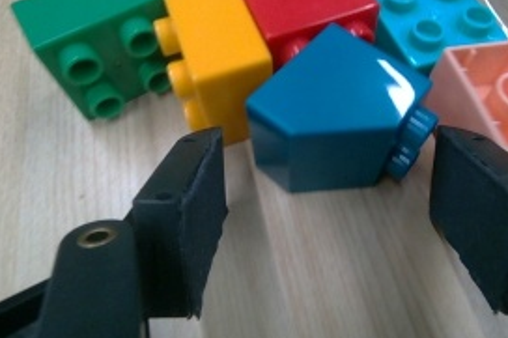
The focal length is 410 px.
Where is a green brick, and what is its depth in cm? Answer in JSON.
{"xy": [99, 19], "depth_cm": 10.2}
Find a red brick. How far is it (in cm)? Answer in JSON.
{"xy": [310, 2], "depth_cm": 10.4}
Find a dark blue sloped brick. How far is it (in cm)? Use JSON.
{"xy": [331, 107], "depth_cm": 8.7}
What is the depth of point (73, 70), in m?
0.105
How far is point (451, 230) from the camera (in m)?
0.082
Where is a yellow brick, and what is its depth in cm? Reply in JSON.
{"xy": [211, 47], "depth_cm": 9.6}
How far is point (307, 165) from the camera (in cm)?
9.5
